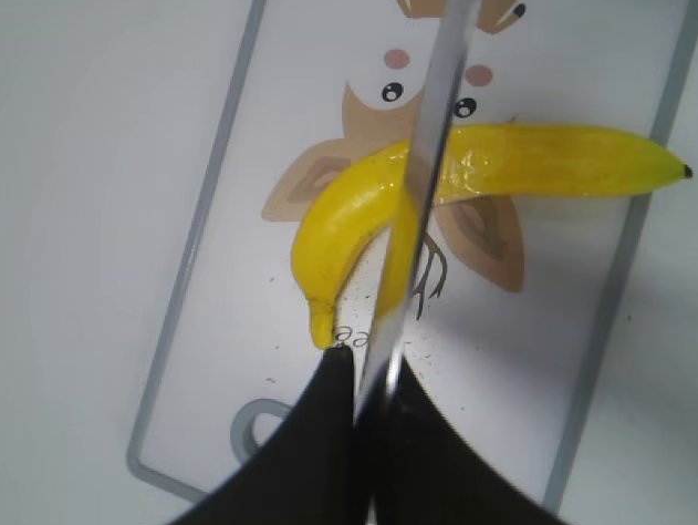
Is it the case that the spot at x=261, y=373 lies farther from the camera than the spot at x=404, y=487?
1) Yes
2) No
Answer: 1) Yes
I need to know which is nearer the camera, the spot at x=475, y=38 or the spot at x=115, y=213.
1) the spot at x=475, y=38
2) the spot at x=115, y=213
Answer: 1) the spot at x=475, y=38
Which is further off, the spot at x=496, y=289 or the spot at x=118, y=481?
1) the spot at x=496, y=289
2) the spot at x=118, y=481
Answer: 2) the spot at x=118, y=481
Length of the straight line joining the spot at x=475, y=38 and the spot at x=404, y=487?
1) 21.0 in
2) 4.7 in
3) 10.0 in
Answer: 3) 10.0 in
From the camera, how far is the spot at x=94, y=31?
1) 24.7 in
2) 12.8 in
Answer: 2) 12.8 in
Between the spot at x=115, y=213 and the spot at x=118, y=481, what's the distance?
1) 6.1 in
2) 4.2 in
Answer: 1) 6.1 in
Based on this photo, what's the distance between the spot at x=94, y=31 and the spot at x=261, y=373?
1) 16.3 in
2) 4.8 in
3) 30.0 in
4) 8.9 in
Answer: 4) 8.9 in
